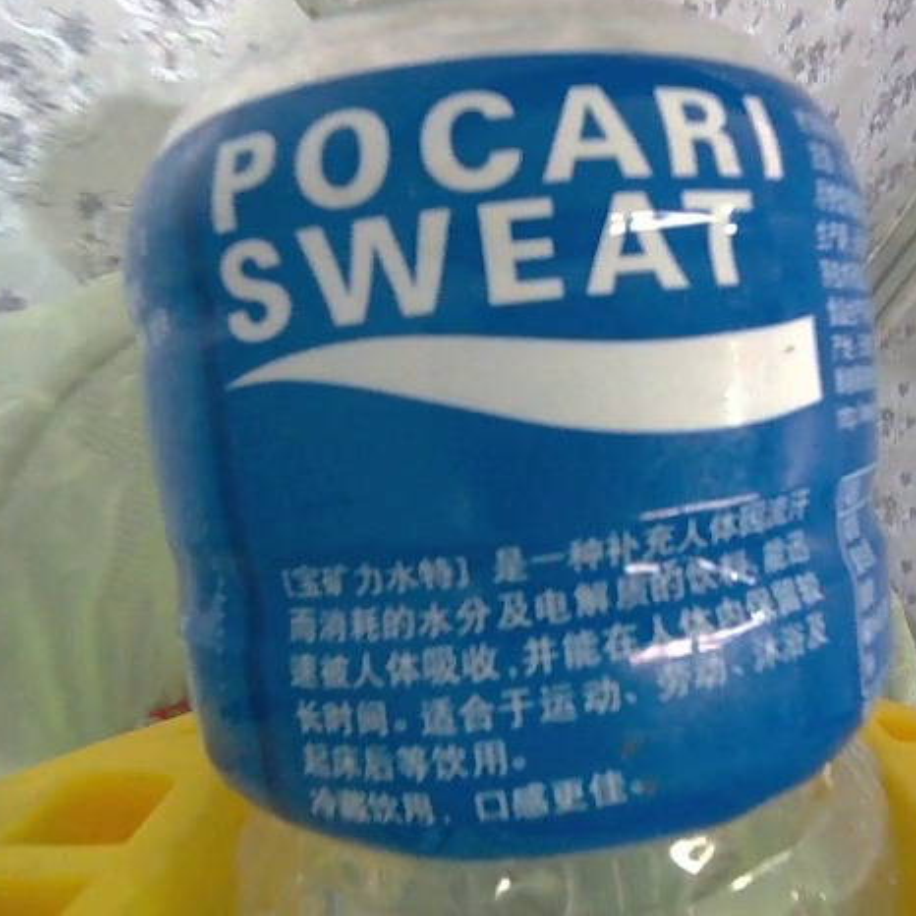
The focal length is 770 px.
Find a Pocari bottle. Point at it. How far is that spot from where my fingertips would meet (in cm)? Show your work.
Where the fingertips would meet: pixel (563, 735), depth ≈ 9.3 cm
Pocari bottle: pixel (496, 278), depth ≈ 5.5 cm
Forward = object depth − fingertip depth = 5.5 − 9.3 = -3.8 cm
Right of the fingertips ≈ -0.5 cm
Down from the fingertips ≈ -4.7 cm
Total distance = √(forward² + right² + down²) = √((-3.8)² + (-0.5)² + (-4.7)²) = 6.1 cm
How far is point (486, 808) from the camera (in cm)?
5.4
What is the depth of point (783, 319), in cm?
6.1
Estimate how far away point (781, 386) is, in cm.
6.1
